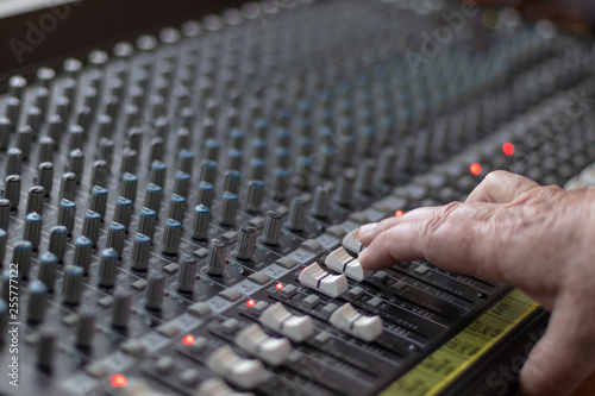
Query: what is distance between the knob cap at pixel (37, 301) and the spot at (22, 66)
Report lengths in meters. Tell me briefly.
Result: 0.23 m
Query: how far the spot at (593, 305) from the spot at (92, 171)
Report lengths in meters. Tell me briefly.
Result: The distance is about 0.24 m.
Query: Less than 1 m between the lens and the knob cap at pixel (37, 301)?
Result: Yes.
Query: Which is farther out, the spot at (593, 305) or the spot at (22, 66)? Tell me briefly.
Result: That's the spot at (22, 66).
